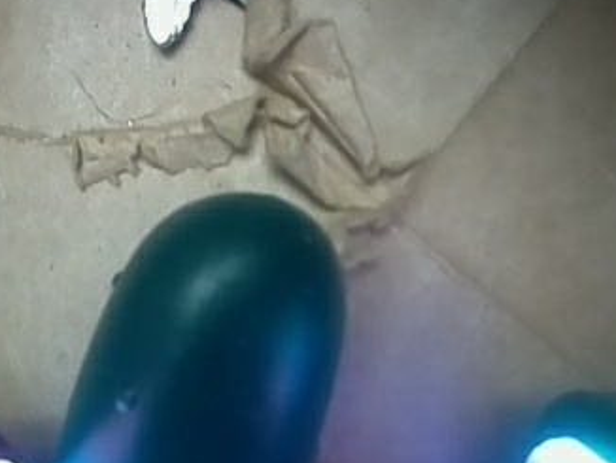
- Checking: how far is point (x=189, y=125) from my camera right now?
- 7.8 cm
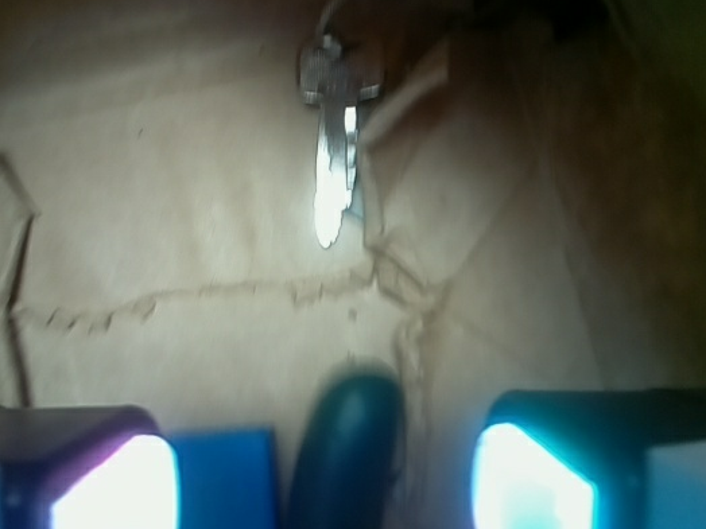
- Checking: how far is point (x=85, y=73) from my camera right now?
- 12.8 cm
